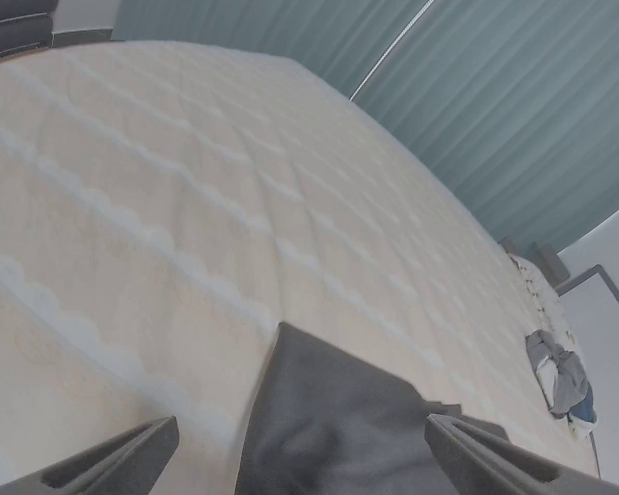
Q1. Find out if point <517, 129> is farther than 90 cm from the camera
Write 1 for yes and 0 for no.
A1. 1

Q2. Can you tell me which is farther away, point <392, 434> or point <224, 191>?
A2. The more distant is point <224, 191>.

Q3. What distance is there between point <439, 326> and point <392, 434>?
A3. Straight line: 20.8 cm.

